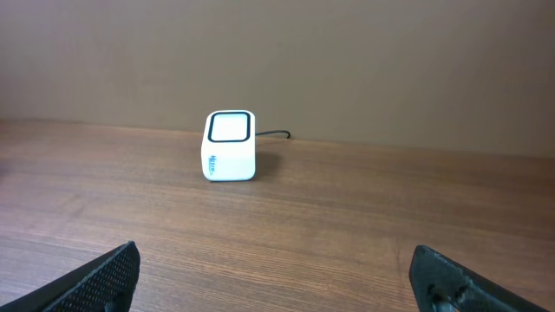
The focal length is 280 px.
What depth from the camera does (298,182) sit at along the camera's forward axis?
0.47 meters

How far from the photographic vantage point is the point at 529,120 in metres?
0.52

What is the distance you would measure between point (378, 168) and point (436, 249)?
19.5 centimetres

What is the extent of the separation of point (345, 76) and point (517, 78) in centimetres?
29.6

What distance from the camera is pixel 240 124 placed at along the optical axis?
1.628 feet

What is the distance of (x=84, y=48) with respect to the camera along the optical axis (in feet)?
2.10

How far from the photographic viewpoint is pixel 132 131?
672mm

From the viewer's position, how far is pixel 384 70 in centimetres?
53.1

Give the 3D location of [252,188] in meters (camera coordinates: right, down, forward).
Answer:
(-0.036, 0.054, 0.457)

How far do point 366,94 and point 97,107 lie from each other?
0.65 metres

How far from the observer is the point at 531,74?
1.591 feet

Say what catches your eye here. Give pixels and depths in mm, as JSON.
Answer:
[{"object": "scanner", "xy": [231, 146], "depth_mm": 459}]

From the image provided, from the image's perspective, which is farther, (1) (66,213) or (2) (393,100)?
(2) (393,100)

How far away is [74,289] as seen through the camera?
65 millimetres

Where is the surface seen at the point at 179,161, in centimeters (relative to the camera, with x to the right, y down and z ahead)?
(-18.1, 1.2, 53.7)

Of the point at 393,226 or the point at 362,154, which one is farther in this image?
the point at 362,154

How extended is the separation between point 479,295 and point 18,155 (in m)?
0.75
